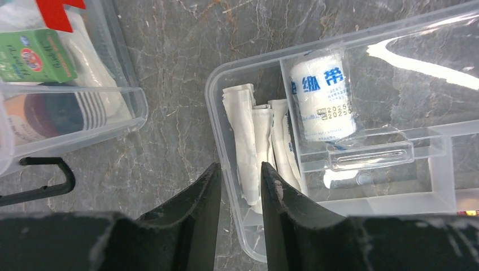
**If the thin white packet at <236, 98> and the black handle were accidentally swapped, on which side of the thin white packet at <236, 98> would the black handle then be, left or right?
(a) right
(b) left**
a

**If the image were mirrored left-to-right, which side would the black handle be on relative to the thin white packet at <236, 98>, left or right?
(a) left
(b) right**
b

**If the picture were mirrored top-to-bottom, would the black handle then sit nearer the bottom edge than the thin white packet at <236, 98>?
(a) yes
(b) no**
b

